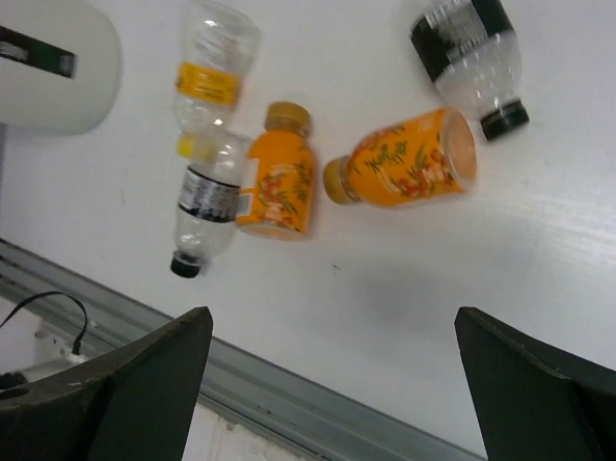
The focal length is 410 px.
<question>After releasing the orange bottle at (277, 182), which way in the camera image should the wrist move to get to the black label at (22, 49), left or right?</question>
<answer>Left</answer>
<question>If motion from the black cap at (511, 116)'s position to the black label at (22, 49)'s position continued one more equal step, would it end up to the right or left of the black label at (22, 49)?</question>
<answer>Left</answer>
<question>In a horizontally flipped, selfie-style version of this photo, is the black cap at (511, 116) on the left or right?</question>
<answer>Left</answer>
